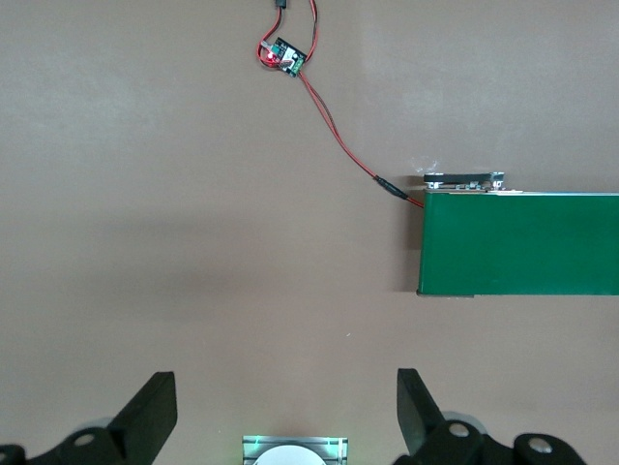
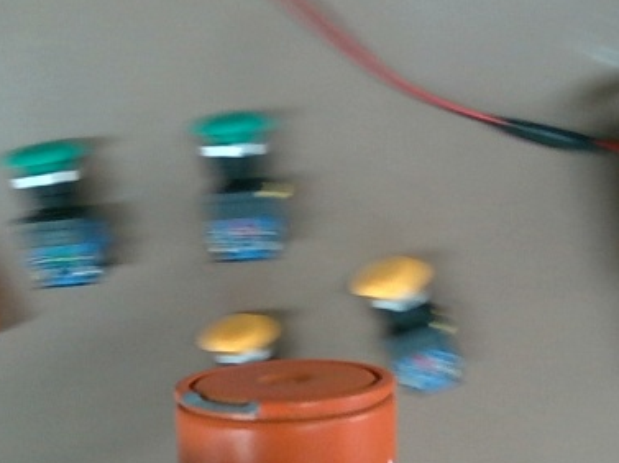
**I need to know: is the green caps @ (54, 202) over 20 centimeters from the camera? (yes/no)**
yes

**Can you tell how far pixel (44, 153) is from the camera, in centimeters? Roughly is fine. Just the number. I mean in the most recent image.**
35

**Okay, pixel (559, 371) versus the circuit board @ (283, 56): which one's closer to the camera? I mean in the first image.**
circuit board @ (283, 56)

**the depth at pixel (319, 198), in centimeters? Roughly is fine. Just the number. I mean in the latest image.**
37

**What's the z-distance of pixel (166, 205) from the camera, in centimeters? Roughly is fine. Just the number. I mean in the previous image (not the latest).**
59

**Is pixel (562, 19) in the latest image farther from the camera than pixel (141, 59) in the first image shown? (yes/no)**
no

